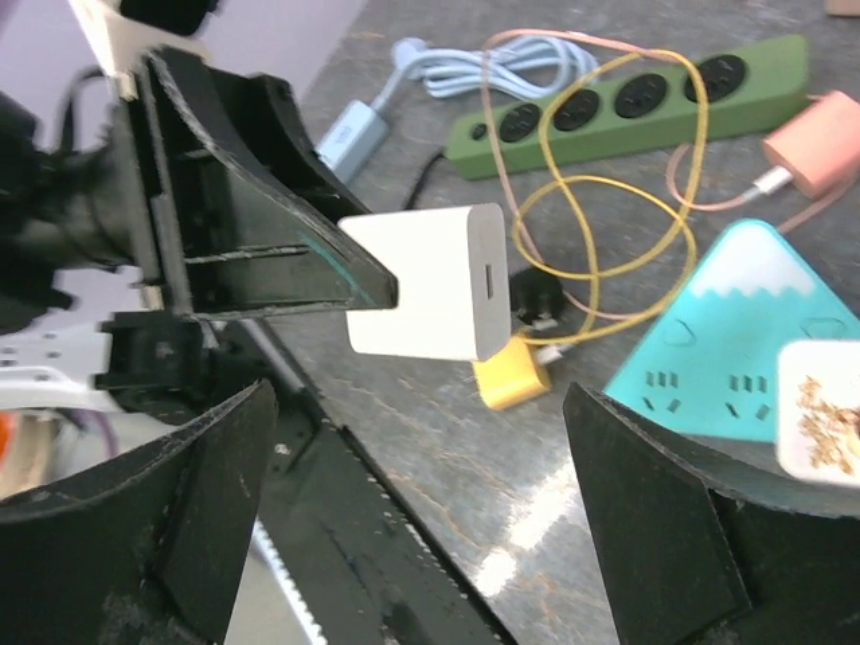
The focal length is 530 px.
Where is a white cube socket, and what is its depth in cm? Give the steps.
Position in the image: (446, 255)
Edge pixels: (420, 210), (432, 358)
Span in the image = sqrt((432 - 420)**2 + (358 - 210)**2) = 148 px
Real span ~ 5.2 cm
Depth = focal length * real span / span in the image = 530 * 5.2 / 148 = 18.6 cm
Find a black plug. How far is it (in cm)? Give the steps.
Position in the image: (535, 289)
Edge pixels: (534, 267), (539, 323)
Span in the image = sqrt((539 - 534)**2 + (323 - 267)**2) = 56 px
Real span ~ 3.9 cm
Depth = focal length * real span / span in the image = 530 * 3.9 / 56 = 36.9 cm
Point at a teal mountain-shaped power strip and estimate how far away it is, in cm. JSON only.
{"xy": [700, 375], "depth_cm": 28.1}
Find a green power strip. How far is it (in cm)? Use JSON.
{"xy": [616, 117], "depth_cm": 36.1}
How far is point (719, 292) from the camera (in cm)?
28.0
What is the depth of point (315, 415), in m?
0.477
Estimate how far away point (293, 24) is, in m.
0.650
